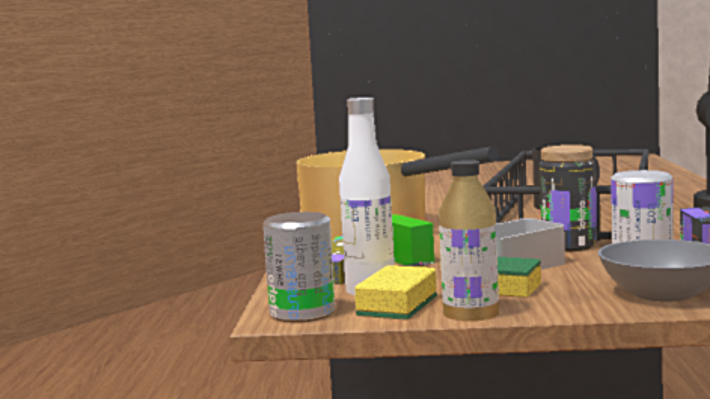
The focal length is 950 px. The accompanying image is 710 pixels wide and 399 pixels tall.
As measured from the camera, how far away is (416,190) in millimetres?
1446

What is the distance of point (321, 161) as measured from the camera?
1.566 meters

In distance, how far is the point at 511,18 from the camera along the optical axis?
6.992 ft

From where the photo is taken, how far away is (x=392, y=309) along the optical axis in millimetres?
1033

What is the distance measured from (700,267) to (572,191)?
0.291 metres

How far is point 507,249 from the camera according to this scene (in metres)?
1.173

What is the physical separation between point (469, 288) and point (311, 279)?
0.554 feet

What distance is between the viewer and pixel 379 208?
111.7 centimetres

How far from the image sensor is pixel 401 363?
228.2 centimetres

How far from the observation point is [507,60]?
2.148 m

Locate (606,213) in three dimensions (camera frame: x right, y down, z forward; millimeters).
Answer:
(403, 21, 1539)

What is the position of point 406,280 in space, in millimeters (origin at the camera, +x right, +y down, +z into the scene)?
(57, 90, 1057)

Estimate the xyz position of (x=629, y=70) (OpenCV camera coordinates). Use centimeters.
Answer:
(61.4, -29.0, 213.9)

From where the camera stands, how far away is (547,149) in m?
1.295

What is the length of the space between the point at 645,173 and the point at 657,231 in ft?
0.251
